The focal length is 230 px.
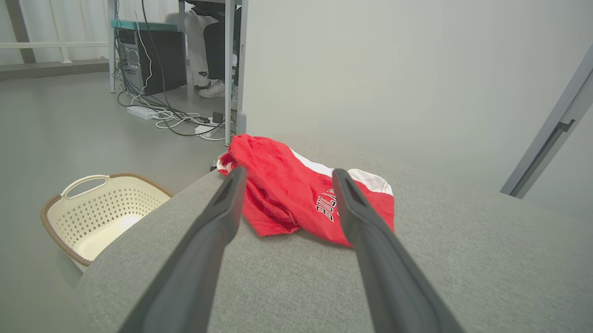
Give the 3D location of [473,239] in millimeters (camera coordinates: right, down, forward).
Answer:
(230, 102, 285)

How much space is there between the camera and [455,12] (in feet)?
1.862

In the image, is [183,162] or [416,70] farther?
[183,162]

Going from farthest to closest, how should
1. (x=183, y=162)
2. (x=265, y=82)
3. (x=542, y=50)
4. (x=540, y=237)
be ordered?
1. (x=183, y=162)
2. (x=265, y=82)
3. (x=542, y=50)
4. (x=540, y=237)

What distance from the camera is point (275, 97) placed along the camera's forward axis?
2.957ft

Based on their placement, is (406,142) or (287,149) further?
(406,142)

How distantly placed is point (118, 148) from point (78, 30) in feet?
6.436

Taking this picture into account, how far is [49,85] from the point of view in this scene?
1787 millimetres

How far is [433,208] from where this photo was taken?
13.30 inches

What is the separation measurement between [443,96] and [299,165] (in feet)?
1.777

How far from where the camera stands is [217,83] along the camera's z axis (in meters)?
2.010

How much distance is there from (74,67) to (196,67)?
47.15 inches

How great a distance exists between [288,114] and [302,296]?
762 millimetres

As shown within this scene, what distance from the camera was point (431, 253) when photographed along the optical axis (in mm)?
260

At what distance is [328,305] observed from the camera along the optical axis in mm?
207

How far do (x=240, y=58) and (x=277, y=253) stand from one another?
2.790ft

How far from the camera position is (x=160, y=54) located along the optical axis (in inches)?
69.62

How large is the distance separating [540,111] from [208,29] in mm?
2169

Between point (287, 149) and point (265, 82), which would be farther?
point (265, 82)

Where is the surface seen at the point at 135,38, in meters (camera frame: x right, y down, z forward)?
(-1.099, -0.846, 1.509)

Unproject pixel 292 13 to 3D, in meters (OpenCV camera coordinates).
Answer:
(-0.011, -0.494, 0.748)

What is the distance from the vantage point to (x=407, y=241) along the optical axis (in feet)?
0.896

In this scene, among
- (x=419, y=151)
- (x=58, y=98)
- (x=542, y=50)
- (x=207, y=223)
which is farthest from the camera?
(x=58, y=98)
